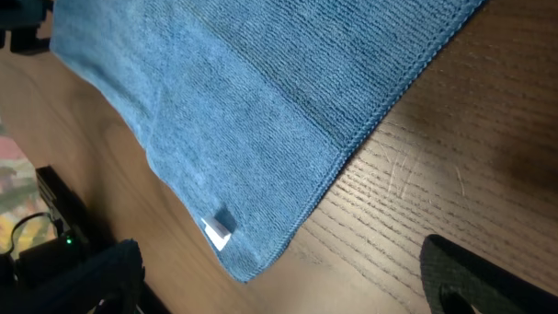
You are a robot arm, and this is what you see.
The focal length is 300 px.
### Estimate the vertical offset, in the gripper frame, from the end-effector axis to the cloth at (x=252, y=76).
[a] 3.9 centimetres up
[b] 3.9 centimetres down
[a] 3.9 centimetres up

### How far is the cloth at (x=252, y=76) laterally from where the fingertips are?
1.3 centimetres to the left

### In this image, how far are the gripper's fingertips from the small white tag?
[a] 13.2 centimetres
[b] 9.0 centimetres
[a] 13.2 centimetres

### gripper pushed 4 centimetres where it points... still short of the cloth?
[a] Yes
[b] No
[a] Yes

